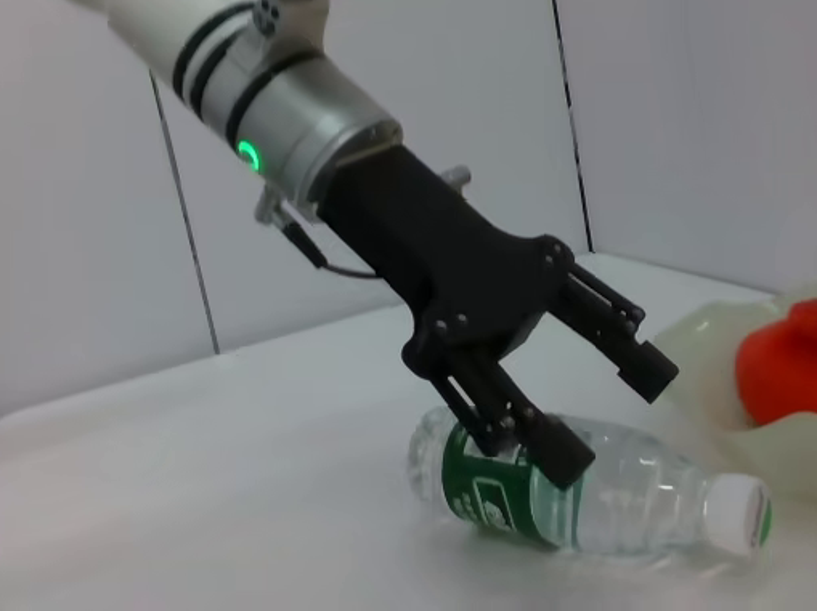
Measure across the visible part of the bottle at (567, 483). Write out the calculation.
Real span ~ 17.8 cm
Opposite edges: (408, 457), (770, 517)
Span in the image = sqrt((770 - 408)**2 + (517 - 457)**2) = 367 px
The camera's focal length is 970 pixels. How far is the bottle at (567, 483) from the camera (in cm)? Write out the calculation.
Distance = focal length * real span / span in the image = 970 * 17.8 / 367 = 47.0 cm
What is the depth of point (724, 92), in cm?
80.0
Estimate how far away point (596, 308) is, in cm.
41.1
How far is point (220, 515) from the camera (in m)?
0.576
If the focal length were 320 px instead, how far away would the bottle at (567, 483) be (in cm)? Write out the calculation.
Distance = focal length * real span / span in the image = 320 * 17.8 / 367 = 15.5 cm
